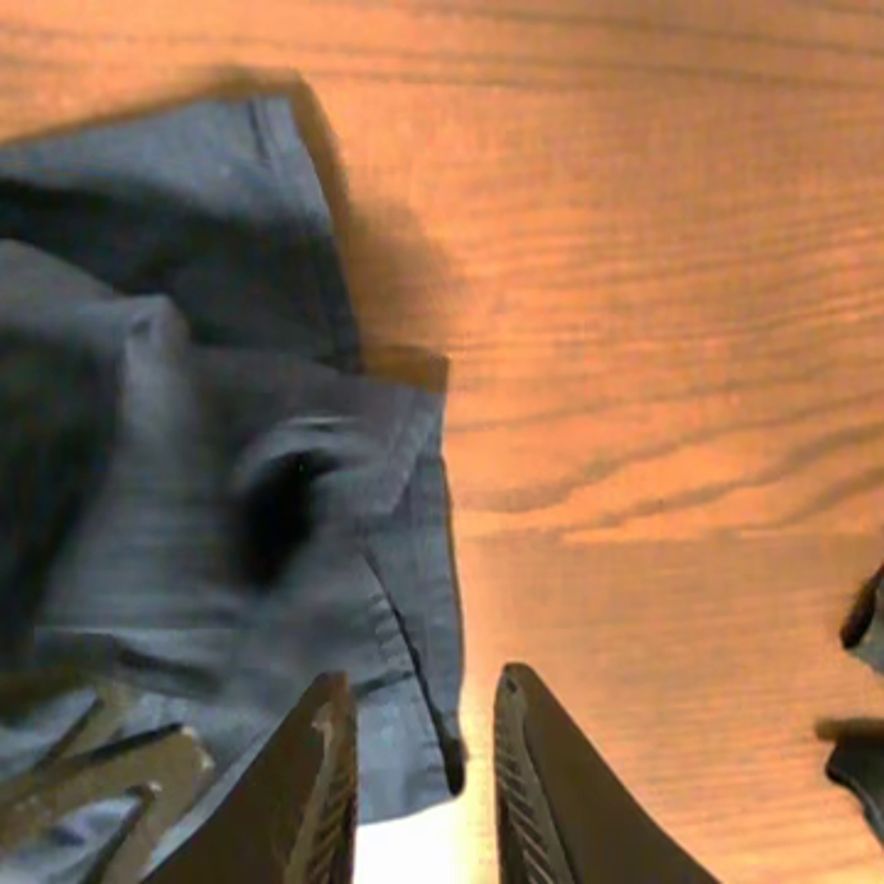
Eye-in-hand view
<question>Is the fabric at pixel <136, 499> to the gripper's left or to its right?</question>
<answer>My answer: left.</answer>
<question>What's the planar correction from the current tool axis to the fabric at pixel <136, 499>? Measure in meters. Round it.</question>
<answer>You'd move 0.11 meters left and 0.08 meters down.</answer>
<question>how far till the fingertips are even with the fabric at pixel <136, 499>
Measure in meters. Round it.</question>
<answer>0.20 meters ahead.</answer>
